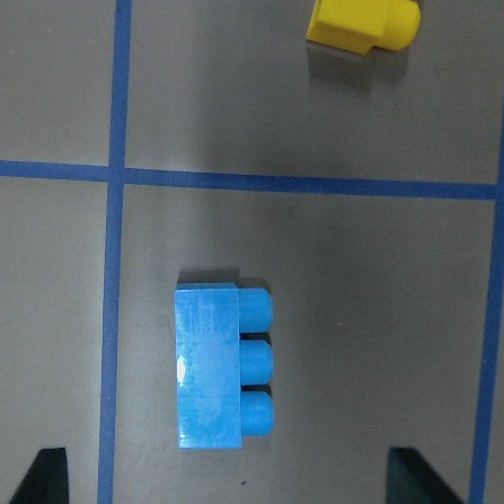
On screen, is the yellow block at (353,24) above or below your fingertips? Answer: above
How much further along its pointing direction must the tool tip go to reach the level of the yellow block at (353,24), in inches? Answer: 5.7
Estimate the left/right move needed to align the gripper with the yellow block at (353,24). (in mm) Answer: right 75
